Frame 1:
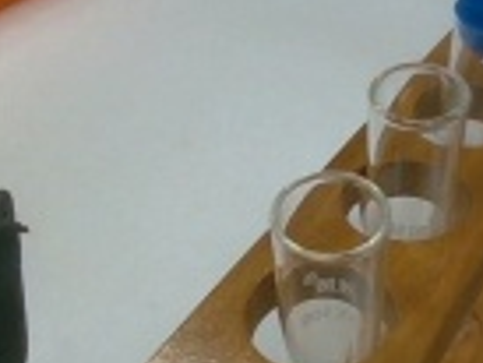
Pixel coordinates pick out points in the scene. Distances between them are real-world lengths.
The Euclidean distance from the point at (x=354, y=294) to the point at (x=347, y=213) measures twenty-five millimetres.
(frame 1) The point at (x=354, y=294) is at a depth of one hundred three millimetres.
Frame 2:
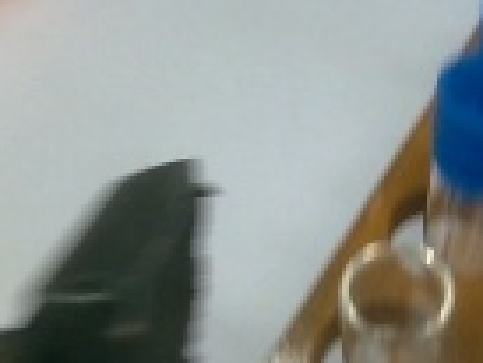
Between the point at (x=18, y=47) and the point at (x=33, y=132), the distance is sixty-one millimetres.
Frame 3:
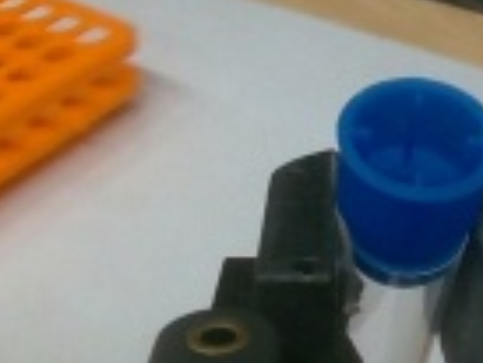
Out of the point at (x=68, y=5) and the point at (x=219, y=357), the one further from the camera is the point at (x=68, y=5).
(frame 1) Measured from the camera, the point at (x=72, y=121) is three hundred eighteen millimetres away.
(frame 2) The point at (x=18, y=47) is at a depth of three hundred fifty millimetres.
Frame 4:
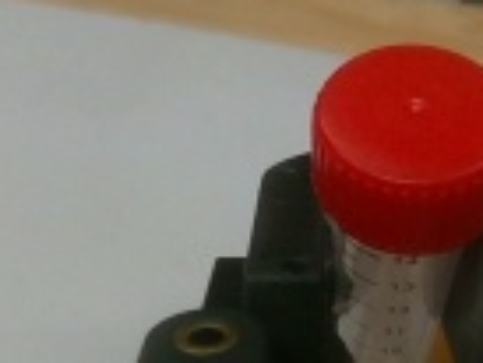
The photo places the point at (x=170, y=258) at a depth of three hundred four millimetres.
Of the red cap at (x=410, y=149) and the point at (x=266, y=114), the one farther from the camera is the point at (x=266, y=114).
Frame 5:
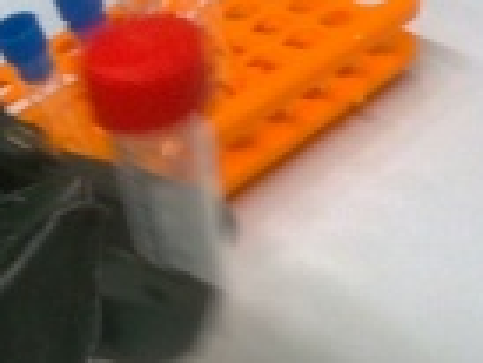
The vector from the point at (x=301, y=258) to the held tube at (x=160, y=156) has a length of one hundred ninety-one millimetres.
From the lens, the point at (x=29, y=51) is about two hundred fifty-four millimetres away.
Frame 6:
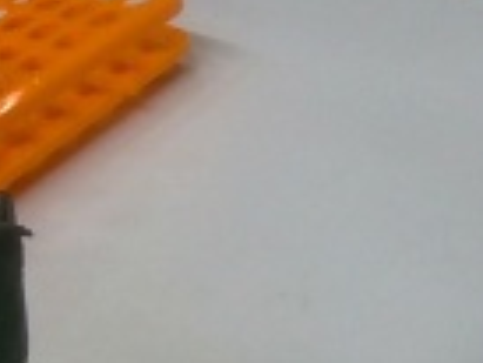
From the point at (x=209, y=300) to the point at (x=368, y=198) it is eighty millimetres.
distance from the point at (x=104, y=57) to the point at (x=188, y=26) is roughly one hundred three millimetres
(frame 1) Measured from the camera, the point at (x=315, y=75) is three hundred twenty-seven millimetres away.
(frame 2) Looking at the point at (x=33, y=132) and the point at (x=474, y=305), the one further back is the point at (x=33, y=132).
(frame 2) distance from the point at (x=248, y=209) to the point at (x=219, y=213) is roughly ten millimetres
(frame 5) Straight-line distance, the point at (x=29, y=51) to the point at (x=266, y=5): one hundred forty-six millimetres.
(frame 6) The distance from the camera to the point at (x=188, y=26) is four hundred sixty-eight millimetres.
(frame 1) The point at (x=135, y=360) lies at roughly two hundred nineteen millimetres from the camera.
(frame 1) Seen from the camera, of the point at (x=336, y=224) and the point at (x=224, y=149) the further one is the point at (x=224, y=149).
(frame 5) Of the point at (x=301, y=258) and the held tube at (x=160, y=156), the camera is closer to the held tube at (x=160, y=156).
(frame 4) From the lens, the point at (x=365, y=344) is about ninety-three millimetres away.
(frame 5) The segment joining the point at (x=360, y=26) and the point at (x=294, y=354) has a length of one hundred fifty-two millimetres.
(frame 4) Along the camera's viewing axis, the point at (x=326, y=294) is seventy-six millimetres out.
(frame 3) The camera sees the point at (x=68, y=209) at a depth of three hundred seventy-nine millimetres.
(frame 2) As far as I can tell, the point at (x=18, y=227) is two hundred seventy-two millimetres from the camera.
